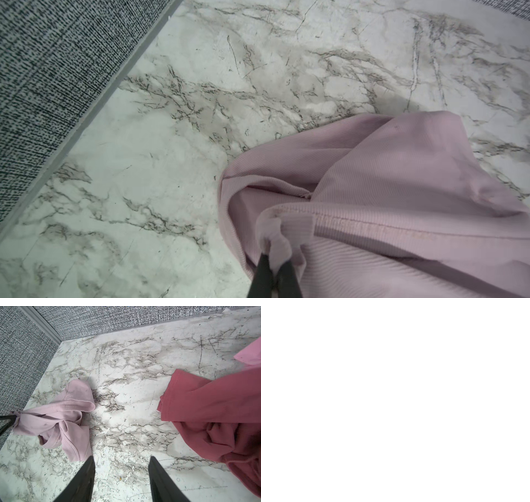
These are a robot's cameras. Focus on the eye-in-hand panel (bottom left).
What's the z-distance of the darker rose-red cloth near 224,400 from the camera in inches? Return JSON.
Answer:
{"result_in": 8.1}
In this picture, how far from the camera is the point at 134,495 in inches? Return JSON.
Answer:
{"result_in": 9.4}
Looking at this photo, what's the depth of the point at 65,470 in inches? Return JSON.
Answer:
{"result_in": 12.4}
